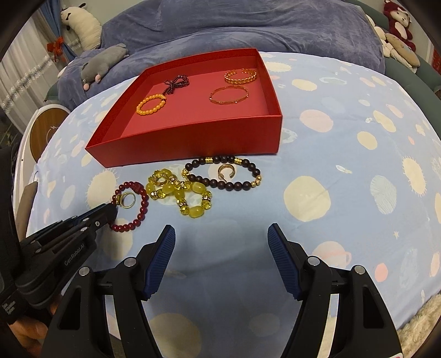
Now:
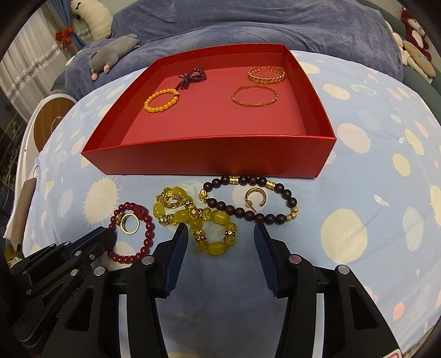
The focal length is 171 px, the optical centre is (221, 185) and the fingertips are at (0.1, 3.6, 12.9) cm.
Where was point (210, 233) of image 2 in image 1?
[191, 201]
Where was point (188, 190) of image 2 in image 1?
[173, 171]
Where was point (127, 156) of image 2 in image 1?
[125, 148]
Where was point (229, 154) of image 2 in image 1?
[202, 138]
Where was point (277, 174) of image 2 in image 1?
[243, 152]
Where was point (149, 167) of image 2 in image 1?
[142, 155]
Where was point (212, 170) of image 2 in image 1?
[192, 153]
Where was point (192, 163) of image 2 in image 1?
[176, 149]
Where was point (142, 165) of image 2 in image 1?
[136, 154]
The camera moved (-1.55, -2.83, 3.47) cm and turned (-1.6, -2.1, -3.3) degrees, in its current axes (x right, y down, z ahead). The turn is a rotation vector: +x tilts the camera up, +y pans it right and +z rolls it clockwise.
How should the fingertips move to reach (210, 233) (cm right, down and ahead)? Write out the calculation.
Match in image 1: (191, 201)
Lens distortion: small
Without the rotation = (191, 201) rotated by (1.6, 2.1, 3.3) degrees = (197, 195)
Shift in y = 195 − 233 = -38 px
Pixels from centre = 195 − 185 = 10 px
Depth = (focal length × move down − pixels from centre × move ahead) ÷ shift = (171 × (-2.83) − 10 × 3.47) ÷ (-38) = (-483.93 − 34.7) ÷ (-38) = -518.63 ÷ (-38) = 13.6 cm
Right of the camera ≈ -0.9 cm
Down from the camera ≈ 4.0 cm
From the fingertips = (right, down, depth) − fingertips = (-0.9, 4.0, 13.6) − (0.1, 3.6, 12.9) = (-1.0, 0.4, 0.7) cm
Is that point where the fingertips would close? maybe
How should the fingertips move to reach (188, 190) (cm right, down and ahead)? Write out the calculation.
Match in image 1: (173, 171)
Lens distortion: small
Without the rotation = (173, 171) rotated by (1.6, 2.1, 3.3) degrees = (181, 164)
Shift in y = 164 − 190 = -26 px
Pixels from centre = 164 − 185 = -21 px
Depth = (focal length × move down − pixels from centre × move ahead) ÷ shift = (171 × (-2.83) − (-21) × 3.47) ÷ (-26) = (-483.93 − (-72.87)) ÷ (-26) = -411.06 ÷ (-26) = 15.8 cm
Right of the camera = (x − centre x) × depth ÷ focal length = (188 − 221) × 15.8 ÷ 171 = -3.0 cm
Down from the camera = (y − centre y) × depth ÷ focal length = (190 − 185) × 15.8 ÷ 171 = 0.5 cm
From the fingertips = (right, down, depth) − fingertips = (-3.0, 0.5, 15.8) − (0.1, 3.6, 12.9) = (-3.1, -3.1, 2.9) cm
Is that point where the fingertips would close? no
